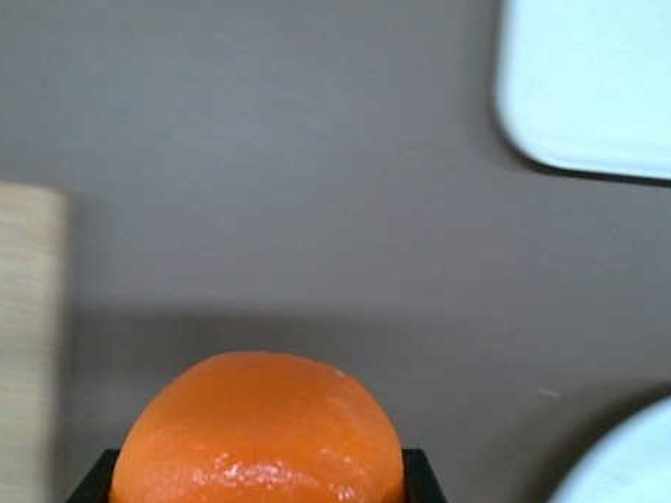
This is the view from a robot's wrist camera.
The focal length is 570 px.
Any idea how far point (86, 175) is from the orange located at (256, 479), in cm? It comes to 17.9 cm.
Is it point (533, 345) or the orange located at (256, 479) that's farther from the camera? Point (533, 345) is further away.
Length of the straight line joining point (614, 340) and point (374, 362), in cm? The distance is about 12.9 cm.
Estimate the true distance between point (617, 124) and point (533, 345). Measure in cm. I get 12.0 cm.
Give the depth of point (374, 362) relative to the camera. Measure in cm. It's about 27.5 cm away.
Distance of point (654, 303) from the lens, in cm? The depth is 30.5 cm.
